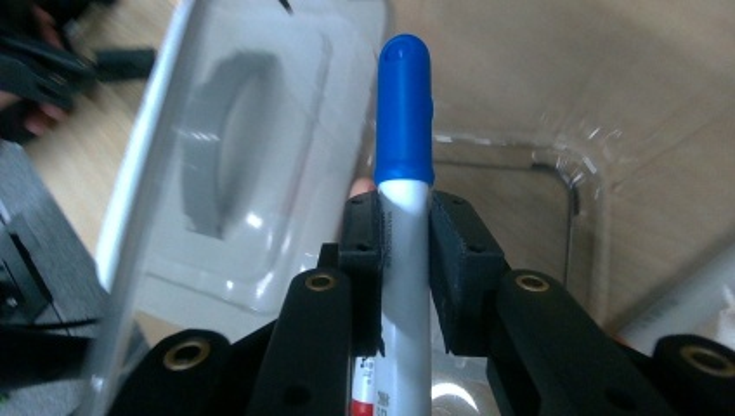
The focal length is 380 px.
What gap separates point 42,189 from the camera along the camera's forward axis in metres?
1.263

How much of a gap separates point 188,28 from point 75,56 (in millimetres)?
196

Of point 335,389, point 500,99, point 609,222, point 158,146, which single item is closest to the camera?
point 335,389

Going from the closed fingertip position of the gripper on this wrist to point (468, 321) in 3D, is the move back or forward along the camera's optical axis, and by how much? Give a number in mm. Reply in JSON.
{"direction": "back", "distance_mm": 36}

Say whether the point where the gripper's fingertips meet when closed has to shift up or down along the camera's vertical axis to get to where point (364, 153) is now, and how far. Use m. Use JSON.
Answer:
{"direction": "up", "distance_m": 0.039}

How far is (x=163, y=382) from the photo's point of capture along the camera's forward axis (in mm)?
53

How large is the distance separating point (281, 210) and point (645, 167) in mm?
195

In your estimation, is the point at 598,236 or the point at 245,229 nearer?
the point at 598,236

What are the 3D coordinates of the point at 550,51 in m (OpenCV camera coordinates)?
(0.101, -0.087, 0.207)

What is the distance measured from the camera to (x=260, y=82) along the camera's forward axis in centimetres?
25.1

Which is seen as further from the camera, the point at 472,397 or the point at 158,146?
the point at 472,397

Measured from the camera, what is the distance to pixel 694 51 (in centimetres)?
18.7

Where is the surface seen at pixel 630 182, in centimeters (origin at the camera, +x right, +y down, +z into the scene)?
(13.0, -1.2, 18.4)

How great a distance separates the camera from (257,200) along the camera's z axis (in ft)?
0.771

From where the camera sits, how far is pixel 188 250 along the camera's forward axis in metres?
0.244

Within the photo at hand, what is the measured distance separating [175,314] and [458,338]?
21.7cm

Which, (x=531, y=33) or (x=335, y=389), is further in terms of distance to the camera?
(x=531, y=33)

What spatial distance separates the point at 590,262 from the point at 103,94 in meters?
0.365

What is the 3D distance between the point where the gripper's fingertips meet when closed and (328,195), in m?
0.118

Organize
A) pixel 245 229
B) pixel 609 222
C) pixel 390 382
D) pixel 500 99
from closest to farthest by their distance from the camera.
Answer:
pixel 390 382, pixel 609 222, pixel 500 99, pixel 245 229

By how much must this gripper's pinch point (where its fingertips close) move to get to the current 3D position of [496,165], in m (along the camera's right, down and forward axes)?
(0.061, -0.029, 0.091)

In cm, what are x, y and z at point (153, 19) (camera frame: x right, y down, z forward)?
(-17.4, -15.3, 30.4)

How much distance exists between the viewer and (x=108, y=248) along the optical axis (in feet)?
0.864

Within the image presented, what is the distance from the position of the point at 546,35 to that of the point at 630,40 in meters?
0.041

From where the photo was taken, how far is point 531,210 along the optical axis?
0.195 meters

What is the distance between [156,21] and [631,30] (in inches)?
13.06

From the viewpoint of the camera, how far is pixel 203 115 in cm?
20.9
